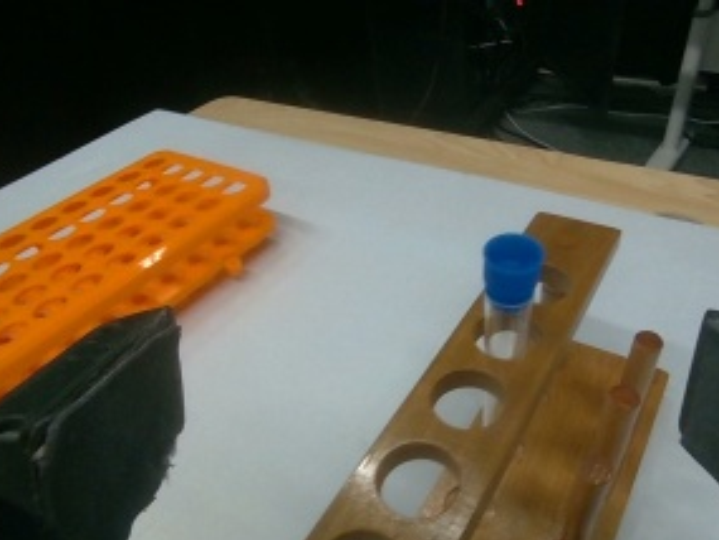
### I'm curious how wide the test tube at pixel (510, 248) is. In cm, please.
The test tube at pixel (510, 248): about 1.3 centimetres.

